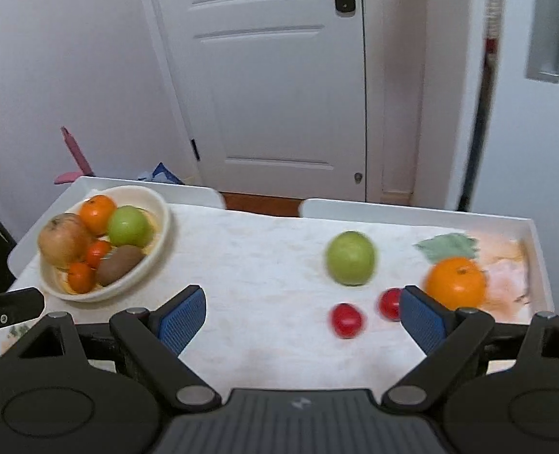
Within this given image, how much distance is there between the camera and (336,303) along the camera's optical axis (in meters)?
0.350

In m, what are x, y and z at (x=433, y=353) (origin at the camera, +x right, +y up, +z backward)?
(0.033, -0.028, -0.070)

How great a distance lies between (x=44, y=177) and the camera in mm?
900

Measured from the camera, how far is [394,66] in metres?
1.055

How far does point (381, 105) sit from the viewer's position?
3.844 ft

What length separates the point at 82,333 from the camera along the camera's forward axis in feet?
0.271

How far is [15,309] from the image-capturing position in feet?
0.519

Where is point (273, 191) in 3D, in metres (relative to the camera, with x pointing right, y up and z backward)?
(-0.028, 0.158, -1.626)

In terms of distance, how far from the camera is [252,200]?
1.658 meters

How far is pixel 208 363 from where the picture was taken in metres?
0.318

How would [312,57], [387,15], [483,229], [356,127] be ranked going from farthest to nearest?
[356,127] > [312,57] > [387,15] > [483,229]

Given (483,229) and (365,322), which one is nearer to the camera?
(365,322)

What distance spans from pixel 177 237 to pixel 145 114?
3.440 ft

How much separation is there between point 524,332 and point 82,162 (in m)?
0.764

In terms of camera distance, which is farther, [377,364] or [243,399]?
[377,364]

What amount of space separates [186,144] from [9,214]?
2.960ft

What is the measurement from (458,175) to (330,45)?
854mm

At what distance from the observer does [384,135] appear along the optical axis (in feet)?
4.119

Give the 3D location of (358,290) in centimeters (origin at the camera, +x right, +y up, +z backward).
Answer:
(7.9, -6.5, -35.6)

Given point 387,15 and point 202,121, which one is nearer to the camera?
point 387,15

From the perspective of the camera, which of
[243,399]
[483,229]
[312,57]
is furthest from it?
[312,57]

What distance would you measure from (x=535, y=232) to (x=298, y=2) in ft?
3.345

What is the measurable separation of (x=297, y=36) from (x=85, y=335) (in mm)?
1205
